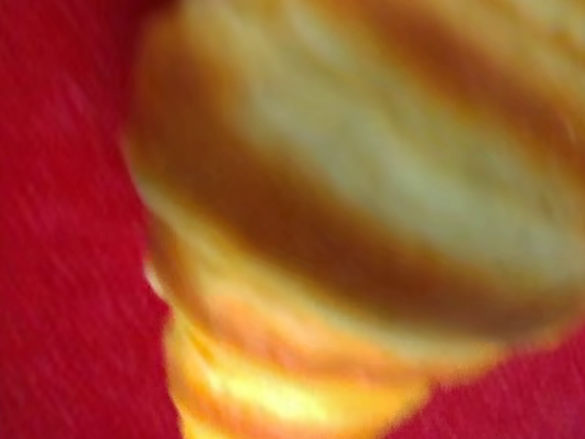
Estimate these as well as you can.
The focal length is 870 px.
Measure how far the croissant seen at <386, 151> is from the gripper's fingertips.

2.9 centimetres

